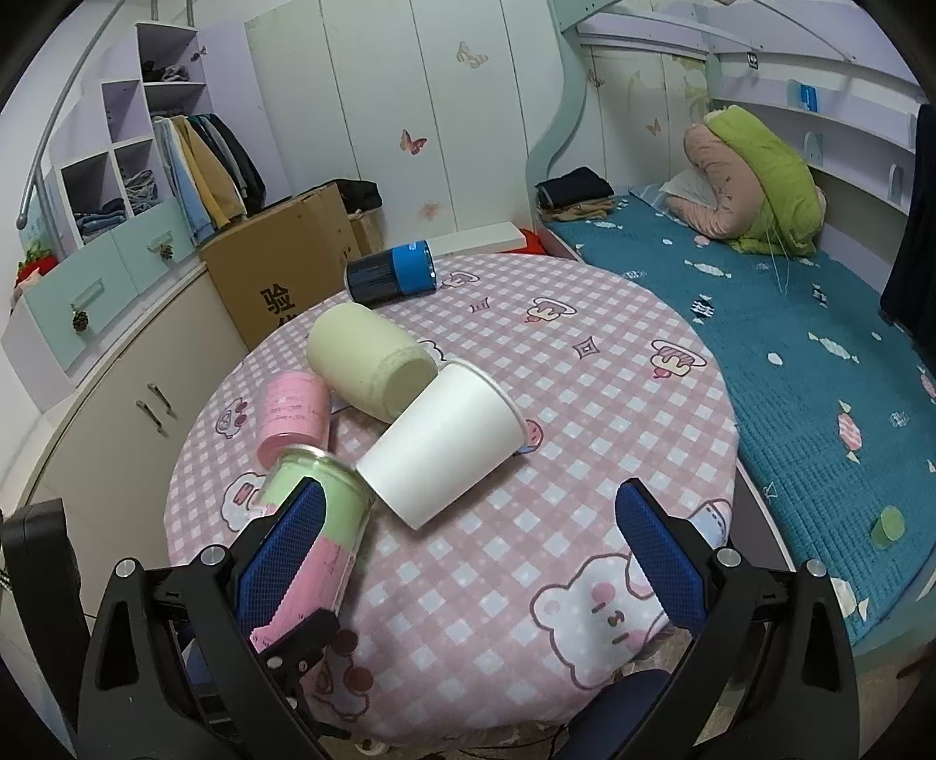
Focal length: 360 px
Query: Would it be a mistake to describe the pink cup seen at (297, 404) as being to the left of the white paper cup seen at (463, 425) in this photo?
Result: no
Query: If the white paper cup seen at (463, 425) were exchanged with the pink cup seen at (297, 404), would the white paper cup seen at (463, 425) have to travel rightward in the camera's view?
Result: no
